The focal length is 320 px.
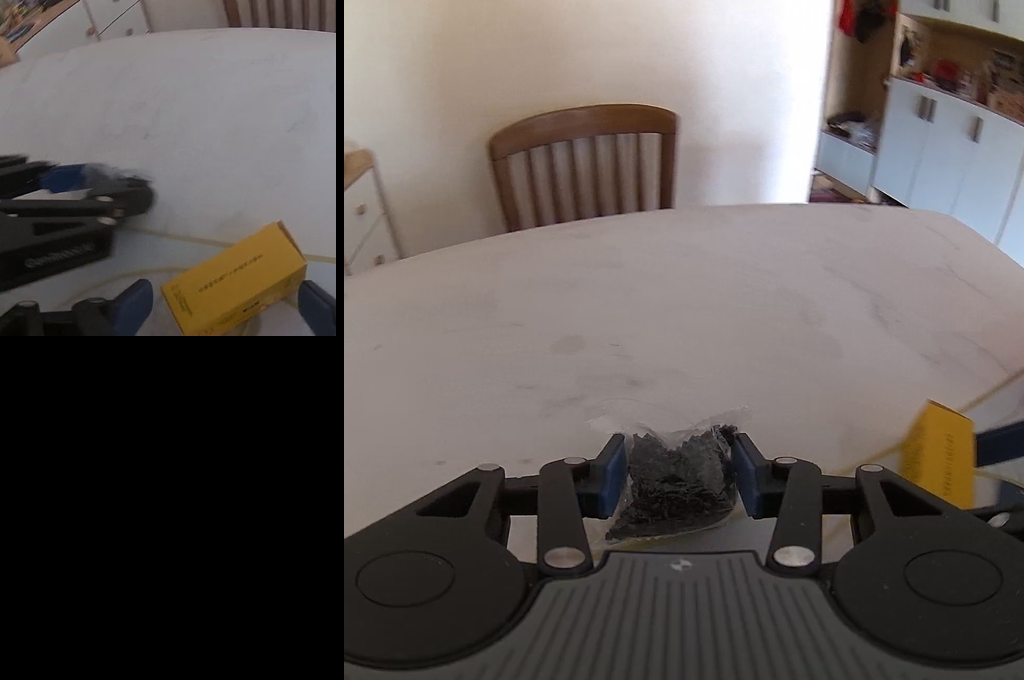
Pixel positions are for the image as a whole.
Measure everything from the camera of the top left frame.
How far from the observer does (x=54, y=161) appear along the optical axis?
0.31 meters

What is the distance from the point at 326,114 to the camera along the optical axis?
0.24 m

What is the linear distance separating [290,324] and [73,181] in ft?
0.57

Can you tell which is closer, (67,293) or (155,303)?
(155,303)

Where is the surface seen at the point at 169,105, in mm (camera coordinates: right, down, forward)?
(0, -62, 310)

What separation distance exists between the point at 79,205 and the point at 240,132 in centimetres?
15.3

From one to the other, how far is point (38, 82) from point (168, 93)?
0.27m

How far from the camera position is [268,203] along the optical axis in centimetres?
20.3

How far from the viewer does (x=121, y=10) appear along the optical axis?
38.08 inches

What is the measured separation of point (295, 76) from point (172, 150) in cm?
14.4

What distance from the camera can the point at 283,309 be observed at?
0.15 metres

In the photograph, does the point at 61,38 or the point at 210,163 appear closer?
the point at 210,163

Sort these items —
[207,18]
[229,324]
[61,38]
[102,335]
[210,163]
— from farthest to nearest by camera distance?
[207,18]
[61,38]
[210,163]
[229,324]
[102,335]

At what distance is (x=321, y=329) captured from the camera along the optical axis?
9.4cm

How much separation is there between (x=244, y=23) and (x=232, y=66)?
72.5 centimetres

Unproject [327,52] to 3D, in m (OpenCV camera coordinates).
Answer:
(0.169, -0.136, 0.304)

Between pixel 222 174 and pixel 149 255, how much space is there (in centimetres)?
8.0

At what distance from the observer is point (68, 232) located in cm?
13.6

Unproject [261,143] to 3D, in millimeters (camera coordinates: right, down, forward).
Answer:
(73, -20, 241)

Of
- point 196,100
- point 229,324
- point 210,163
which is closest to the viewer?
point 229,324

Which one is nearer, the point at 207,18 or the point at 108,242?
the point at 108,242

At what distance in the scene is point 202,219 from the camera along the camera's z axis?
0.21 m

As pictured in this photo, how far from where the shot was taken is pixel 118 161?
278mm
